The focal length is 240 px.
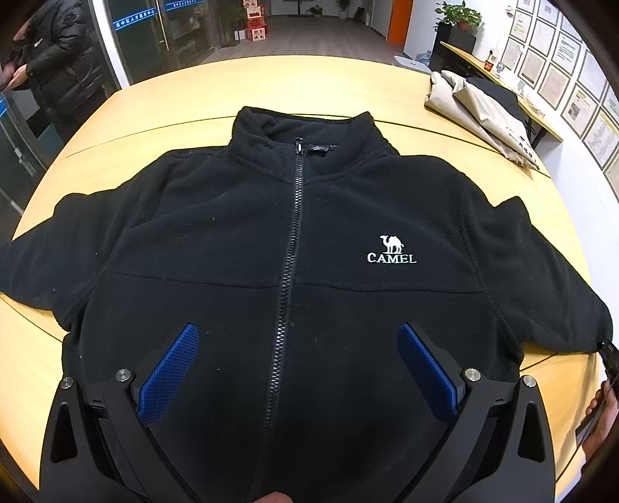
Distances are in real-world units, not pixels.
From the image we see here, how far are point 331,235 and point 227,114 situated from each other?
33.3cm

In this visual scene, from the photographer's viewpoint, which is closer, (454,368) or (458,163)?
(454,368)

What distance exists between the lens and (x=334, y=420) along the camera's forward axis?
169 mm

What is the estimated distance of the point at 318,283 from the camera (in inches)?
8.75

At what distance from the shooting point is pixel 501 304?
217 millimetres

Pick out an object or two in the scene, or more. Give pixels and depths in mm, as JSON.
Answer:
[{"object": "zipper", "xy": [288, 279], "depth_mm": 223}]

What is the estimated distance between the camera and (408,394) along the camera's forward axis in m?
0.181

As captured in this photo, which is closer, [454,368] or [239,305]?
[454,368]

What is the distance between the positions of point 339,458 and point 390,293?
0.163 m

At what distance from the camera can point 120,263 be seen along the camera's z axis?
223 mm

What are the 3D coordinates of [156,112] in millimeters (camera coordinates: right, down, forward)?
(-355, -348, 414)

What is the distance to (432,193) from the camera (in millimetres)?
278

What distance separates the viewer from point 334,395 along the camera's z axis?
182mm

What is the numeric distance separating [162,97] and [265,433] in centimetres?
72.8

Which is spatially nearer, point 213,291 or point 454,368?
point 454,368

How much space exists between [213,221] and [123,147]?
358 mm

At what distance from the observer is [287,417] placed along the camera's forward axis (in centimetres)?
17.0

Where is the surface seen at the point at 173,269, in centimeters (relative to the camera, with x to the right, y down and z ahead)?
(-13.8, 1.4, 22.5)
